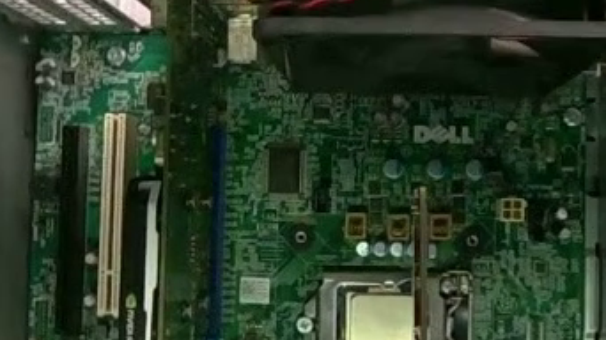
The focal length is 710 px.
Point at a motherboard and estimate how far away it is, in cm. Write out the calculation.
Location: (227, 215)
Endpoints: (30, 279), (583, 288)
Size in the image = √((583 − 30)² + (288 − 279)²) = 553 px
Physical size ≈ 24.4 cm
Distance from the camera = focal length × physical size / size in the image = 710 × 24.4 / 553 = 31.3 cm
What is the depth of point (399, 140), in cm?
31.2
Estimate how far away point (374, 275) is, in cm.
30.5
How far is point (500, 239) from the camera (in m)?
0.310
